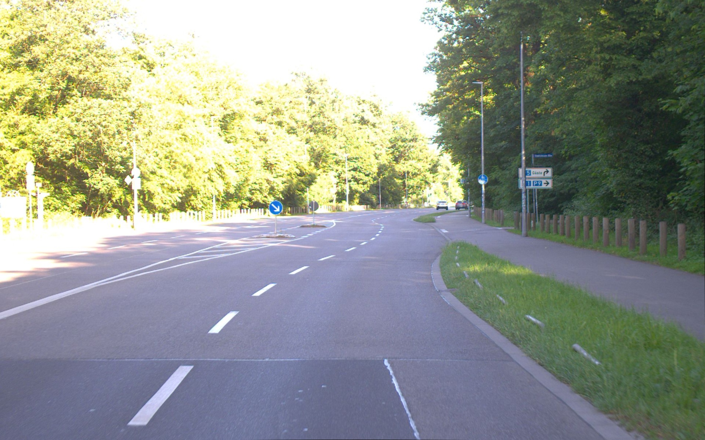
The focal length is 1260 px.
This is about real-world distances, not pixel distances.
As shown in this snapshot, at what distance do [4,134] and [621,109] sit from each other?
1321 inches

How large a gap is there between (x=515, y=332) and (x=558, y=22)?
65.1ft

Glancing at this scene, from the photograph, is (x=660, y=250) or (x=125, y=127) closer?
(x=660, y=250)

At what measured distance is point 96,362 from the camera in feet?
39.4

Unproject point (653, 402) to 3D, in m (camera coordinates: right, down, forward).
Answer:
(2.23, 1.37, 9.27)

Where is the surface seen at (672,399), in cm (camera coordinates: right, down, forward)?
(228, 129, 889)

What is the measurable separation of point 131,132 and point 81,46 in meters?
5.83

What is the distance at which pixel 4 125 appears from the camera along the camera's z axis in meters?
59.2

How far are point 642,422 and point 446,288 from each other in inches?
536

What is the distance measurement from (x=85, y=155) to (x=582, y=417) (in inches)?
2644

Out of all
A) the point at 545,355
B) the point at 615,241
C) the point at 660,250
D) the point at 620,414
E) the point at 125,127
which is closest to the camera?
the point at 620,414

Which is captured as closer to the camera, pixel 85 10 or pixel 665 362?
pixel 665 362

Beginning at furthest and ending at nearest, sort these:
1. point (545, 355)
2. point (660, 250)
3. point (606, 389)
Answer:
point (660, 250)
point (545, 355)
point (606, 389)

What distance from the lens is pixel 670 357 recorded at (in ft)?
37.2

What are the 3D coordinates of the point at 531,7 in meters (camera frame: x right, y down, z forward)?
(5.08, -5.79, 35.19)

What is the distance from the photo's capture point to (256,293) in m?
20.8

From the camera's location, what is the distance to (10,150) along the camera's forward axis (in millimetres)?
69514

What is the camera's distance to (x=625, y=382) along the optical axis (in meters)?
9.56

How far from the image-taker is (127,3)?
70973 mm

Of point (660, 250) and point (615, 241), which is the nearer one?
point (660, 250)

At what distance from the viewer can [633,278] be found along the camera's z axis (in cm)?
2347

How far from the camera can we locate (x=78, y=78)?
7282 centimetres

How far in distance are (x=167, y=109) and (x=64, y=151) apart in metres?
9.12
